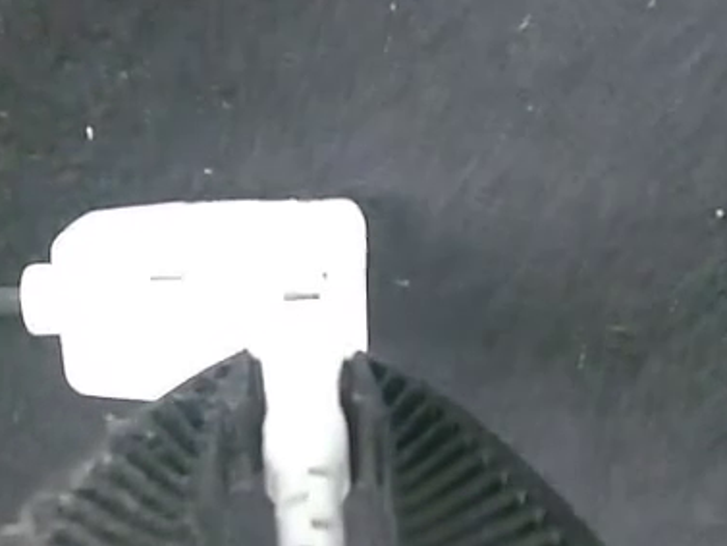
est. distance the white two-prong plug at (303, 471) to the white outlet socket at (207, 298): 1.2 inches.
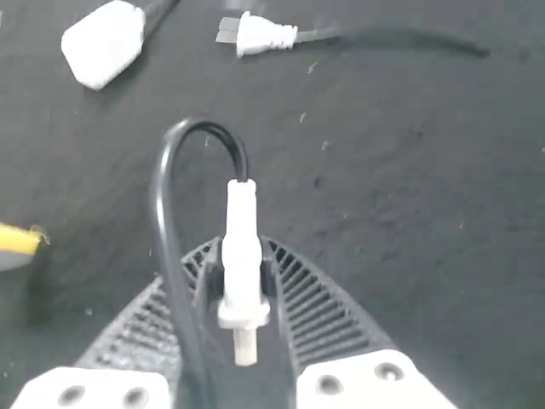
est. distance the white two-prong plug at (240, 214) to point (24, 344): 5.6 inches.
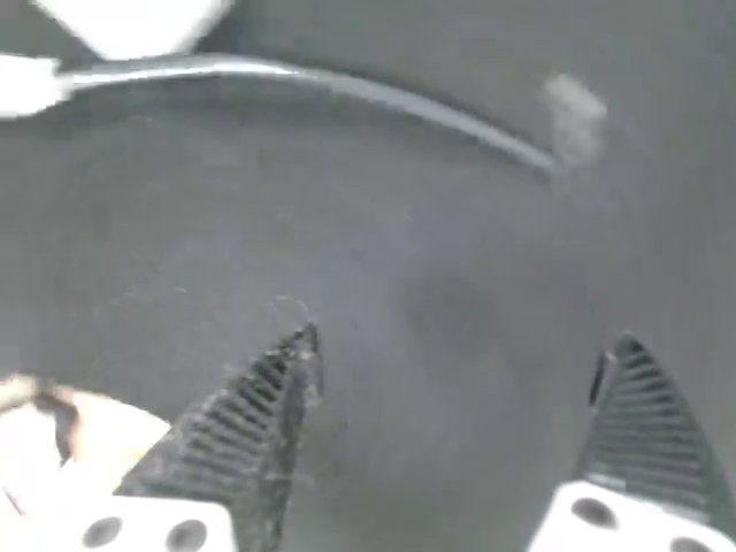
est. distance point (144, 524) to point (438, 451): 5.1 inches.
